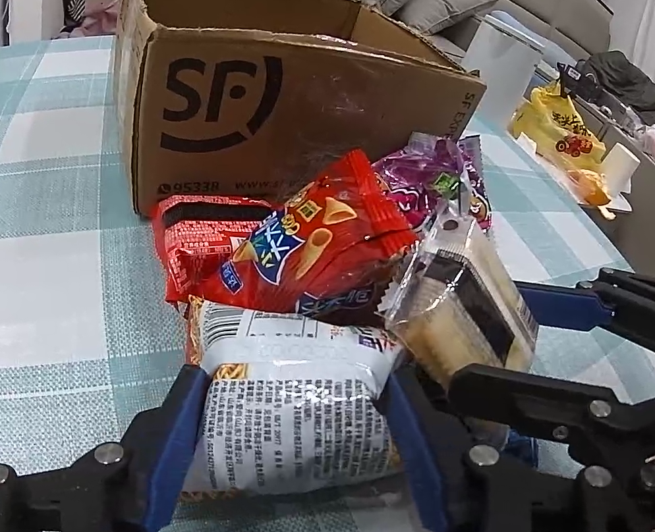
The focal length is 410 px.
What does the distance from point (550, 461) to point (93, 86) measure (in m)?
0.428

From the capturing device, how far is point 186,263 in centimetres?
15.9

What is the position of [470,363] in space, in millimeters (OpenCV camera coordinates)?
(42, 28, 112)

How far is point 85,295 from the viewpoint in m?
0.158

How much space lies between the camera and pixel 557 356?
22.5 centimetres

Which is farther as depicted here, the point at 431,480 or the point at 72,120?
the point at 72,120

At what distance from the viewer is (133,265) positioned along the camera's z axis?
17.8 centimetres

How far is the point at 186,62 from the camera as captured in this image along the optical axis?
0.478ft

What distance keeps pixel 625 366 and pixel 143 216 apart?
0.352m

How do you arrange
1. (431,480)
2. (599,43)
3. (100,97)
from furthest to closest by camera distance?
(599,43), (100,97), (431,480)

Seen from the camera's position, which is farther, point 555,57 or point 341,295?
point 555,57

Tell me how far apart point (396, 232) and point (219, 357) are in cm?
6.4

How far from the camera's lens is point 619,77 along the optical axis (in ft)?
5.281

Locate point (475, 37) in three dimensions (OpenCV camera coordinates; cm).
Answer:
(30.4, -45.6, 68.3)

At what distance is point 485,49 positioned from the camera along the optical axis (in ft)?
2.165

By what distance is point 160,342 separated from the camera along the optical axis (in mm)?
156

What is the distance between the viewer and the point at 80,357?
0.139 meters

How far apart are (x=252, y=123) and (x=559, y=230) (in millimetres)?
313

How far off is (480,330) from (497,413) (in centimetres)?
3.2

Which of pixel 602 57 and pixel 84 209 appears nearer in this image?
pixel 84 209

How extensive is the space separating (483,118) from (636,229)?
31.75 inches

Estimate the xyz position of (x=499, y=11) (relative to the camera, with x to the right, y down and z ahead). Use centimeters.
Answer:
(103.4, -148.3, 188.5)

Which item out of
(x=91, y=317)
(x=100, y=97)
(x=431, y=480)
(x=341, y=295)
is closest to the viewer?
(x=431, y=480)
